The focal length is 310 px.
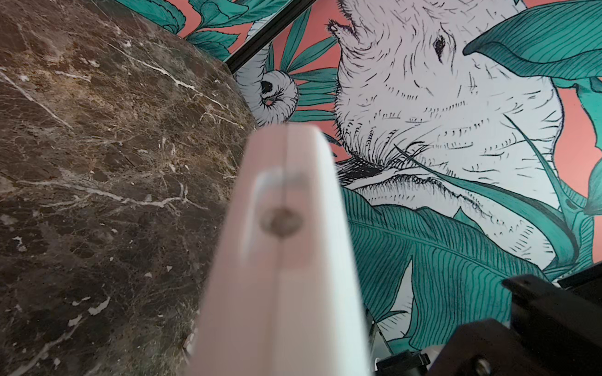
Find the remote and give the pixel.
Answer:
(280, 282)

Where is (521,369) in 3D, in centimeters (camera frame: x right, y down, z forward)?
(7.6, 5.8, 11.4)

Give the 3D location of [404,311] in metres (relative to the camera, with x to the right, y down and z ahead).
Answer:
(0.251, 0.279, 0.789)

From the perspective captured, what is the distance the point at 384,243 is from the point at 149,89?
0.614 meters

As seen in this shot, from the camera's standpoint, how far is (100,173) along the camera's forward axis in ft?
1.086

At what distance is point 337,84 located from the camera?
0.822m

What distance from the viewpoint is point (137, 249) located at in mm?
327

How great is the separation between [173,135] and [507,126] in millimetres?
689

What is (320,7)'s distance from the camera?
0.829m

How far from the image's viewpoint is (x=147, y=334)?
29.3 centimetres

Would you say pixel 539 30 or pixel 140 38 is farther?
pixel 539 30

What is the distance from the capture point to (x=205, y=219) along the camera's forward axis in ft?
1.463

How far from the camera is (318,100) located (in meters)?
0.842

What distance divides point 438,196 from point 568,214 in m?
0.245

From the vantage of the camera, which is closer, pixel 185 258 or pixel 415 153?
pixel 185 258

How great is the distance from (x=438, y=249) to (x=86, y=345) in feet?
2.322

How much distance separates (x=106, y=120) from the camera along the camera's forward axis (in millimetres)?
374

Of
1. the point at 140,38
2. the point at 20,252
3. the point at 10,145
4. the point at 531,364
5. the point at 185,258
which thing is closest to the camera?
the point at 531,364
